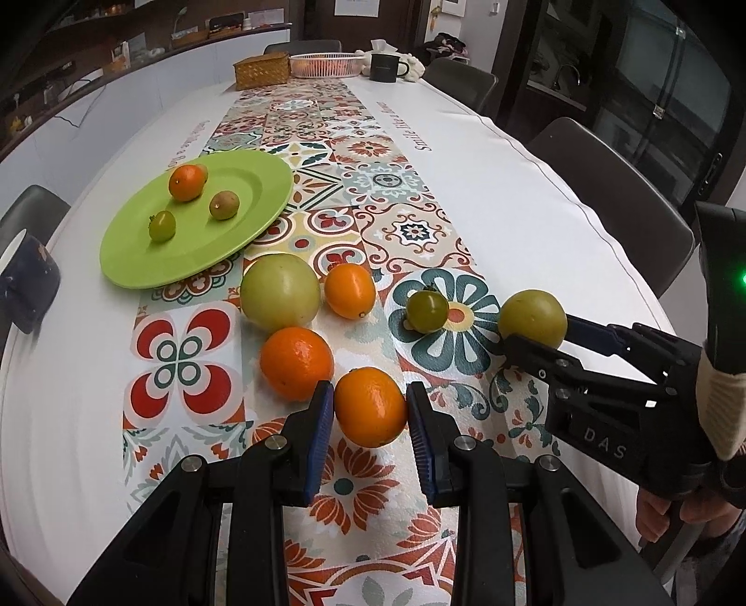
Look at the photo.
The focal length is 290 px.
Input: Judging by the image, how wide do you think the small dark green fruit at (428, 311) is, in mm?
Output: 28mm
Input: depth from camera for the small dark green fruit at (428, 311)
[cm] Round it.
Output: 17cm
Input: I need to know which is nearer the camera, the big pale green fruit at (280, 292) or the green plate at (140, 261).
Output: the big pale green fruit
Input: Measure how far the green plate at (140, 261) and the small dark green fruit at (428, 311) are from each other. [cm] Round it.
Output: 25cm
